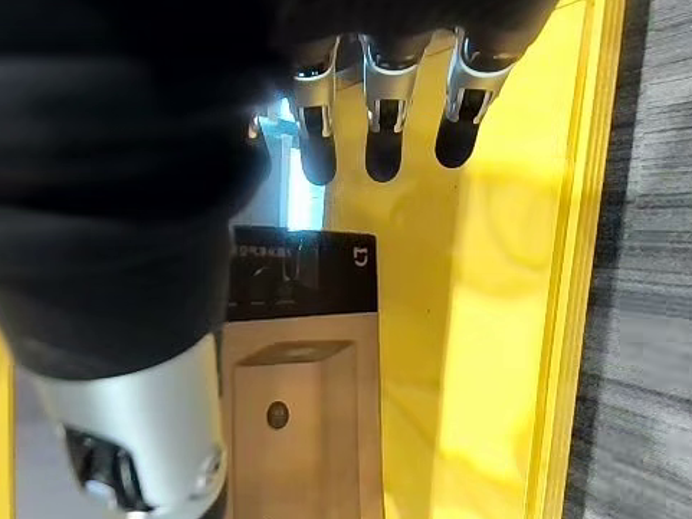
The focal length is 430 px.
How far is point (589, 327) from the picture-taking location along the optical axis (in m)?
0.55

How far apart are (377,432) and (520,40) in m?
0.60

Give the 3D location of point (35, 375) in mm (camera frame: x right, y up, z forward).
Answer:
(-57, -21, 82)

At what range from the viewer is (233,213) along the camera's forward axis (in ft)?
0.24

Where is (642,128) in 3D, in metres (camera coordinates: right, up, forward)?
(0.345, 0.153, 0.497)

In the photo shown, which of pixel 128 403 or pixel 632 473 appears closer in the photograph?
pixel 128 403

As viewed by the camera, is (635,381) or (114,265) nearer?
(114,265)

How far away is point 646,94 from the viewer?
0.49 metres

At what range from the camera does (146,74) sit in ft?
0.17

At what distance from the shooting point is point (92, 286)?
68 millimetres

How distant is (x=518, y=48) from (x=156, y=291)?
8.0cm

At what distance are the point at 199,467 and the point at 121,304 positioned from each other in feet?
0.17

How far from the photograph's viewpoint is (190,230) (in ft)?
0.22

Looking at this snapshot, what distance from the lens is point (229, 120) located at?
6.1cm

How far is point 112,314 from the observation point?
0.239 feet

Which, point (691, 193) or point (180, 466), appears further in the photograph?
point (691, 193)

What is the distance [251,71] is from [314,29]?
1.3 centimetres

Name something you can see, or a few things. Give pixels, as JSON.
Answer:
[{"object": "cardboard box", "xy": [295, 443]}]
